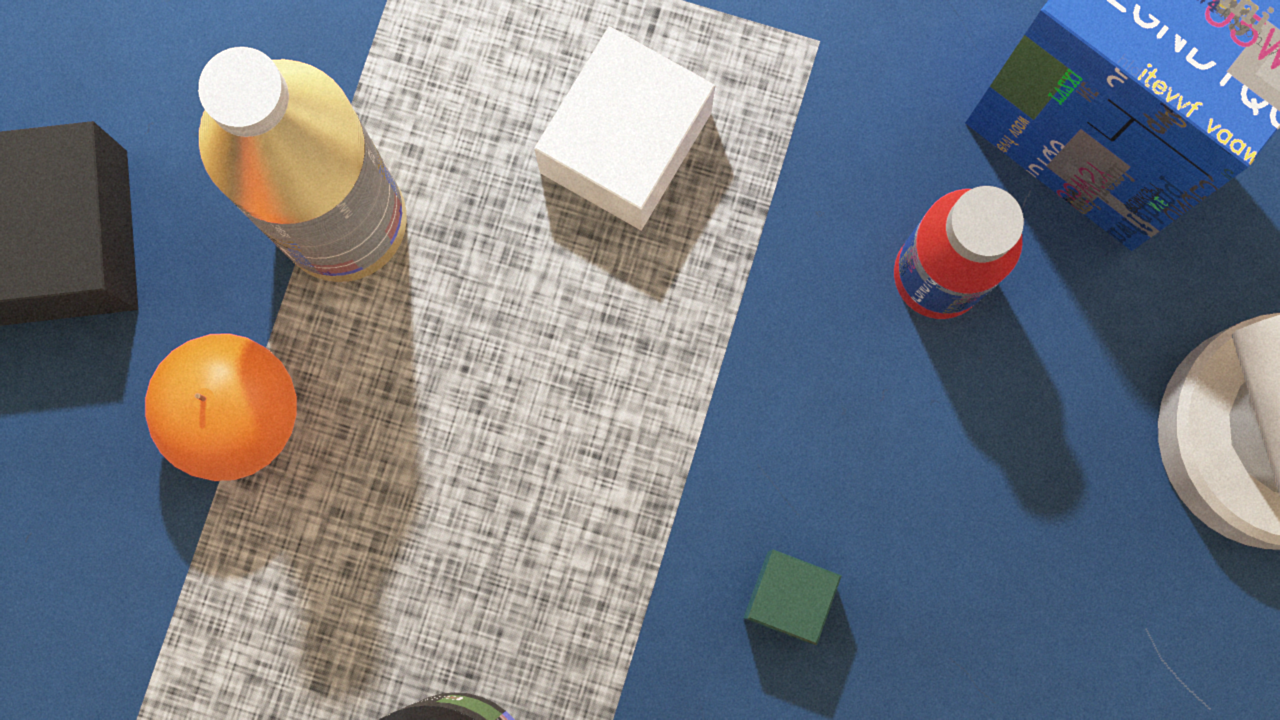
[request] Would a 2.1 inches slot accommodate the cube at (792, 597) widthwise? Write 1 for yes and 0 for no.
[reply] 1
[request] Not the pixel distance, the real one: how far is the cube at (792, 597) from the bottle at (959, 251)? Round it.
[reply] 7 inches or so.
